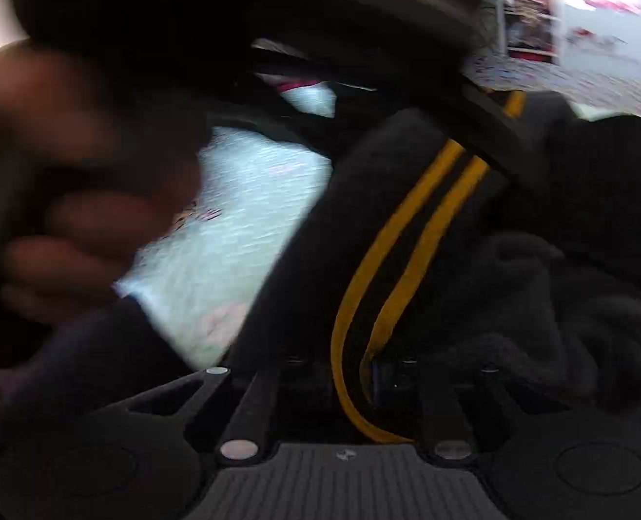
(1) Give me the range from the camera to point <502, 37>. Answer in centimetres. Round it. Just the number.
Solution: 196
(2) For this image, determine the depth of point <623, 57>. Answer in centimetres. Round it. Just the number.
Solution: 138
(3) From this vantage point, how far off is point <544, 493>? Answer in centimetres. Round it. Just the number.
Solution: 4
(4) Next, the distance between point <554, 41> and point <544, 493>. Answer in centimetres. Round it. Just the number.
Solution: 265
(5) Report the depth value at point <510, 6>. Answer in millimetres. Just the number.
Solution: 1775
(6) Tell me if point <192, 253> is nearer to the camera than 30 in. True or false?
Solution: True.
